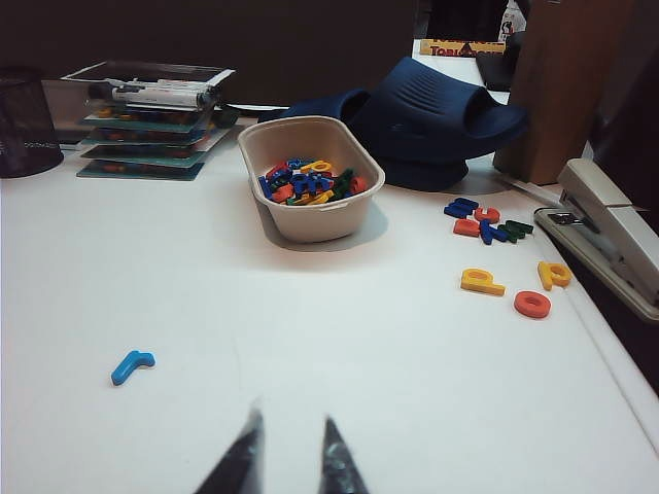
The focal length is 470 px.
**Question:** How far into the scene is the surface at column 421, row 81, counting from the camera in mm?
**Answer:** roughly 485 millimeters

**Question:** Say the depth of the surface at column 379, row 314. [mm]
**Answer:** roughly 338 millimeters

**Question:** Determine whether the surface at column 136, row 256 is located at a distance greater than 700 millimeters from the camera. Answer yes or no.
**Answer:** no

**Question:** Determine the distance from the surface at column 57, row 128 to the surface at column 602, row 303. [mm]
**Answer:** roughly 693 millimeters

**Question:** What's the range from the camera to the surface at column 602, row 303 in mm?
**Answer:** roughly 353 millimeters

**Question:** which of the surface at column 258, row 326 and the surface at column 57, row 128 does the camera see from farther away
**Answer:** the surface at column 57, row 128

